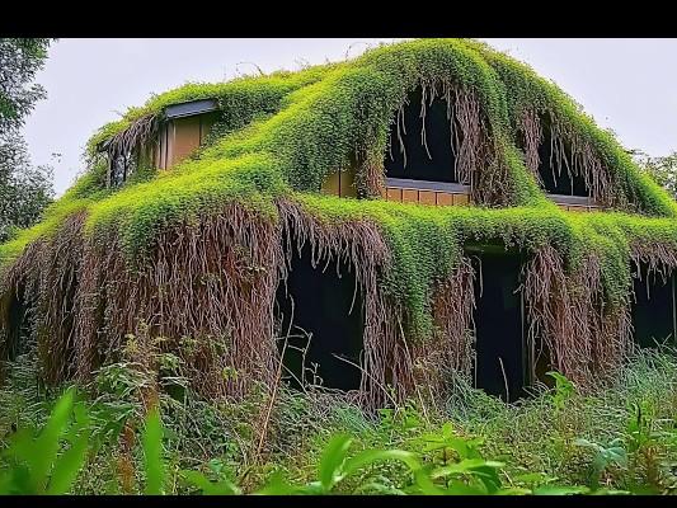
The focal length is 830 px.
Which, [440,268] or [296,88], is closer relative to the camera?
[440,268]

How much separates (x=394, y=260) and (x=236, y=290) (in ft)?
4.88

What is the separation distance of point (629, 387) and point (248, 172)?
394 centimetres

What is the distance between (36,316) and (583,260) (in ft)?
17.5

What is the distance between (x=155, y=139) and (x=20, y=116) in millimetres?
1867

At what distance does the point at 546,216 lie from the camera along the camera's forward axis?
7910 mm

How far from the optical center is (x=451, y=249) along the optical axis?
746cm

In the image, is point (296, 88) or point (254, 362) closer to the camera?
point (254, 362)

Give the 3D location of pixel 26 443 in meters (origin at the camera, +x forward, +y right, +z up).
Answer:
(1.74, -0.65, -0.40)

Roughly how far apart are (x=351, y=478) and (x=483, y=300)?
471 cm

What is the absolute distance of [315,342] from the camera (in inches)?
277

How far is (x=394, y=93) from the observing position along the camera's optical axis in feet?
27.2

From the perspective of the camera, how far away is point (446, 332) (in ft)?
23.8

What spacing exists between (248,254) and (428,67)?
10.8ft

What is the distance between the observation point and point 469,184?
864 cm

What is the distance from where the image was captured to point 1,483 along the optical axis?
1.67m

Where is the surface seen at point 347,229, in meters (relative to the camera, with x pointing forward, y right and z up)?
(6.98, 0.08, 0.21)

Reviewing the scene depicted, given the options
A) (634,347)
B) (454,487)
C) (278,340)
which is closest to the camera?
(454,487)

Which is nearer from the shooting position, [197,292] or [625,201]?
[197,292]

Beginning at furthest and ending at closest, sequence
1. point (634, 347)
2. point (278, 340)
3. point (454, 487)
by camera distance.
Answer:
point (634, 347) → point (278, 340) → point (454, 487)

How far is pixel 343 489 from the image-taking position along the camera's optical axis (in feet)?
9.82

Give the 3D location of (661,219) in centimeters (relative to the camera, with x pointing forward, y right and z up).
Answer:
(931, 366, 40)

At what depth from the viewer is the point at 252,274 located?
631cm
